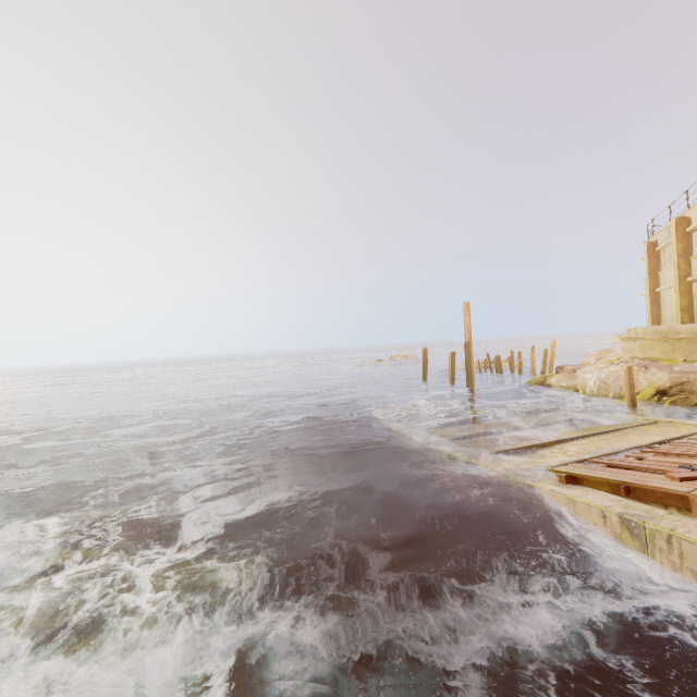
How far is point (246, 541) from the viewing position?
6625mm

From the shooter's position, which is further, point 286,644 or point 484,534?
point 484,534

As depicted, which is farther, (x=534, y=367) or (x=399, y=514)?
(x=534, y=367)

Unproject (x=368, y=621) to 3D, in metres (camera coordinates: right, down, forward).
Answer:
(0.26, 3.56, 4.55)

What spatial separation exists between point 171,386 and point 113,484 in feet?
124

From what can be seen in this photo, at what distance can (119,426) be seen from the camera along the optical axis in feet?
66.0

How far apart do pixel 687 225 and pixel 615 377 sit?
7701 millimetres

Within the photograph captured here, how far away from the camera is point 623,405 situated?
13461mm

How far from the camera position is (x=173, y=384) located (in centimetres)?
4659

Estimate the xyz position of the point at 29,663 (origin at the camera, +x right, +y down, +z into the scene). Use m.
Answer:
(-3.49, 3.45, 3.81)

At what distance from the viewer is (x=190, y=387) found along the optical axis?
4191cm

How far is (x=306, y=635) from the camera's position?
14.2 ft

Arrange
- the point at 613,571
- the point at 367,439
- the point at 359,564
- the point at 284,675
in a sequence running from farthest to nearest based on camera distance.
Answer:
the point at 367,439, the point at 359,564, the point at 613,571, the point at 284,675

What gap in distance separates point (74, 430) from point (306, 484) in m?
17.3

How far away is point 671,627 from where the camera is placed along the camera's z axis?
160 inches

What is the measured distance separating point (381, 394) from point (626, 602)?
2147 centimetres

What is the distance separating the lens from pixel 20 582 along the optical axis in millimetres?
5230

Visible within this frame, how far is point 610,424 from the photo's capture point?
10398 millimetres

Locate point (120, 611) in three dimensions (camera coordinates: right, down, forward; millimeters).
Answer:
(-2961, 3414, 4523)

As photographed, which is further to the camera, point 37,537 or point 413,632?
point 37,537

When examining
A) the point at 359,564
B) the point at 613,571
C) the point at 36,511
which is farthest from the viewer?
the point at 36,511

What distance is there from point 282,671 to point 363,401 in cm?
1974

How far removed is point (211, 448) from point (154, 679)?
11.3 meters
